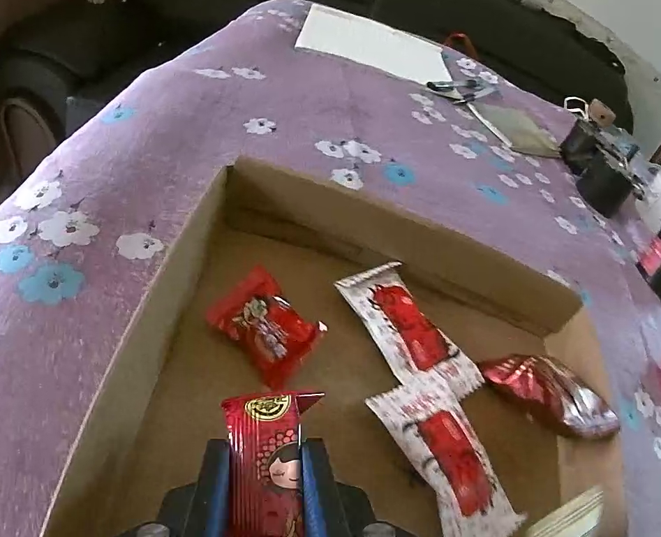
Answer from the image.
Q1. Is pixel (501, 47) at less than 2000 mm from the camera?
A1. Yes.

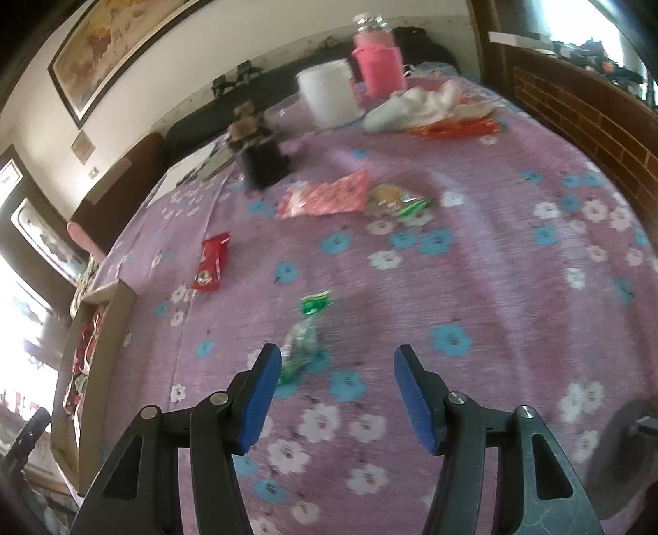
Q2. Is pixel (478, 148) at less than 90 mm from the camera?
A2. No.

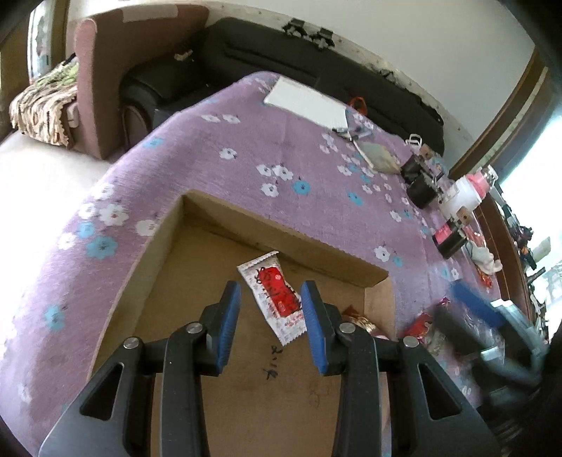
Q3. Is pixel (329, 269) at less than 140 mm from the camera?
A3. No.

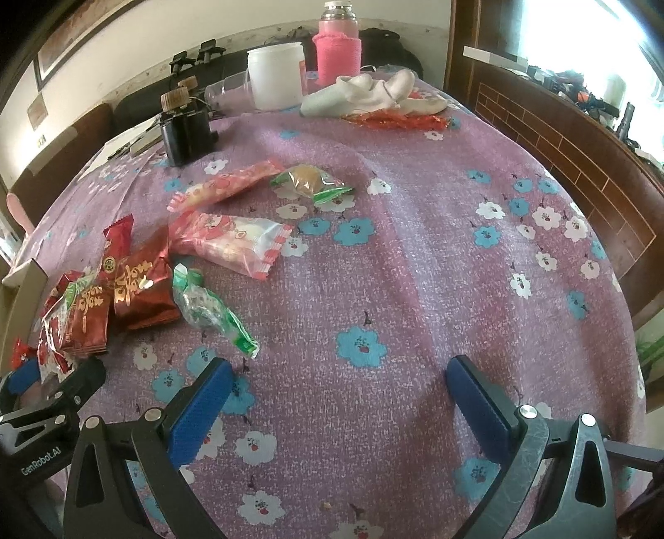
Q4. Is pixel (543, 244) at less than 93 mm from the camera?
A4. No.

